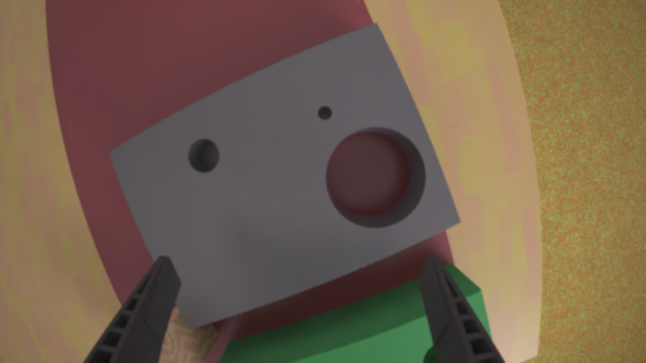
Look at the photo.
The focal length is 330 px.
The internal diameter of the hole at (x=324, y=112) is 0.7 cm.
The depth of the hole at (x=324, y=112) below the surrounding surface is 1.3 cm.
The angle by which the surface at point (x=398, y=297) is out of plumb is 0 deg.
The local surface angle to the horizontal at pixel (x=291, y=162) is 0 deg.
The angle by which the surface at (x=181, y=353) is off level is 90 deg.
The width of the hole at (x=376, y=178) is 5.3 cm.
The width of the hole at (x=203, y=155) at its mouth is 1.8 cm.
